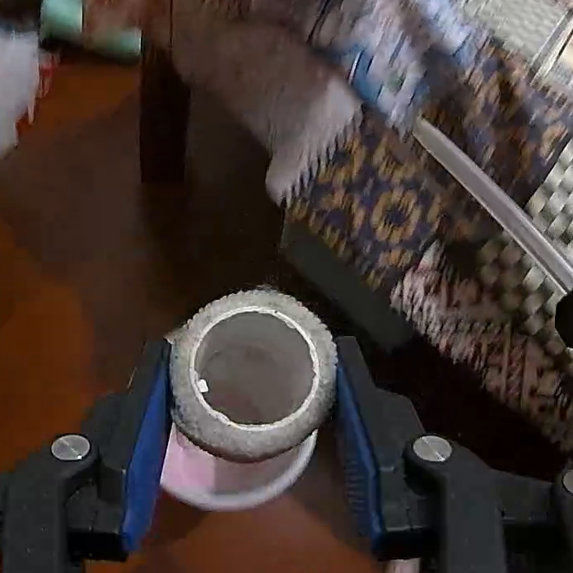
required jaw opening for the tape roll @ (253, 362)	3.4 centimeters
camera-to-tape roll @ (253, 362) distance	11.2 centimeters
